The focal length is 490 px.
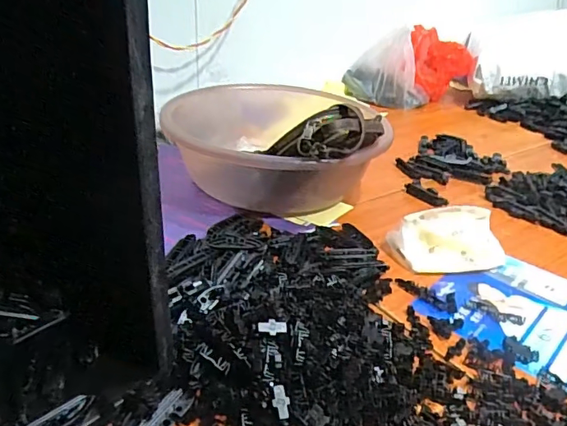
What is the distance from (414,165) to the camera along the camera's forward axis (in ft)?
3.090

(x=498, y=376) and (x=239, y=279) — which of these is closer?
(x=498, y=376)

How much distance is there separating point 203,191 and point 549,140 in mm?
817

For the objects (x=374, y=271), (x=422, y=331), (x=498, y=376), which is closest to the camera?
(x=498, y=376)

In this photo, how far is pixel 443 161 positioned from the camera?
0.938m

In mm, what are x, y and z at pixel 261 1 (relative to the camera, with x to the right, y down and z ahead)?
(-78, -755, 1756)

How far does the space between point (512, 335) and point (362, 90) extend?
2.948 ft

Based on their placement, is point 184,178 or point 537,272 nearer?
point 537,272

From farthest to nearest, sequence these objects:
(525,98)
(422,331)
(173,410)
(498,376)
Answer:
(525,98) > (422,331) > (498,376) > (173,410)

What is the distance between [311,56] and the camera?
1870 mm

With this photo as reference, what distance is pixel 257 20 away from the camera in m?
1.748

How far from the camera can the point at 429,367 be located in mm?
489

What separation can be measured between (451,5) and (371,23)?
12.92 inches

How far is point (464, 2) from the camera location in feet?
6.302

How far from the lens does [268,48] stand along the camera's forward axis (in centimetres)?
176.5

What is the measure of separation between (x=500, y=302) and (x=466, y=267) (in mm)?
65

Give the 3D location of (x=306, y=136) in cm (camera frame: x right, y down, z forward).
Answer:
(3.1, -10.1, 65.2)

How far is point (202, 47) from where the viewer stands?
3.624ft

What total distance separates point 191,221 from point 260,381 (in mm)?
388

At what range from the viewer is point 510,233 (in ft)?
2.470

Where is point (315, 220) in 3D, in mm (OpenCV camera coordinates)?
(47, 12, 738)

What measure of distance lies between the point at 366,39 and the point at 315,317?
1.604 metres

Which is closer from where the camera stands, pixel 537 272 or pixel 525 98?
pixel 537 272
